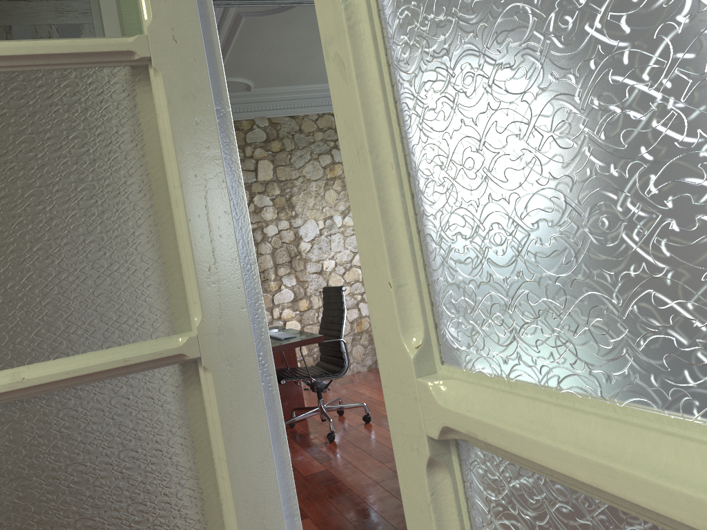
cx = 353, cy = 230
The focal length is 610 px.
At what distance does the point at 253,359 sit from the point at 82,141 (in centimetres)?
39

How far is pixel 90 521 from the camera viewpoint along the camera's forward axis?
0.80 meters

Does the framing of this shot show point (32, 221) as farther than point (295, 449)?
No

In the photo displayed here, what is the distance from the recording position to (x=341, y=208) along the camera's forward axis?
257 inches

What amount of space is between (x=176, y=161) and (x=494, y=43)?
0.69 meters

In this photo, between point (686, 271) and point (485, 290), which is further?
point (485, 290)

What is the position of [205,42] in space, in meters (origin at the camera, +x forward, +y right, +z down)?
(0.91, -0.22, -0.28)

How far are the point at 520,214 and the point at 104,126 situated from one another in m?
0.75

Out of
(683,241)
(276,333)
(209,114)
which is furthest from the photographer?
(276,333)

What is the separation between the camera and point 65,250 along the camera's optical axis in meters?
0.82

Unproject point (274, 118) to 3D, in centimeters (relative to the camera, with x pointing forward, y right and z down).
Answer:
(636, -82, -117)

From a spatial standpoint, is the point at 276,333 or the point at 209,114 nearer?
the point at 209,114

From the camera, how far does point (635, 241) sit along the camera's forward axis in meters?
0.20

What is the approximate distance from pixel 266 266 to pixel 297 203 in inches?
28.5

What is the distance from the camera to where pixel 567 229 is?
0.23 meters

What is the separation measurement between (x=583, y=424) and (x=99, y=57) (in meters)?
0.83

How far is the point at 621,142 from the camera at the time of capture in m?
0.20

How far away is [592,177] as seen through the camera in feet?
0.70

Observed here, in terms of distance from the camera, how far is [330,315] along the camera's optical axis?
4667 mm

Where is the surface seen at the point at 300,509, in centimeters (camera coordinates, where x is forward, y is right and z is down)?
(314, -27, 143)

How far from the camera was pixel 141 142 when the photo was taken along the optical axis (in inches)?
34.2

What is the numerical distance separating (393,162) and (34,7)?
723 millimetres

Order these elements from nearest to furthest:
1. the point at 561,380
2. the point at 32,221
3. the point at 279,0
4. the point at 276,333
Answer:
the point at 561,380, the point at 32,221, the point at 279,0, the point at 276,333
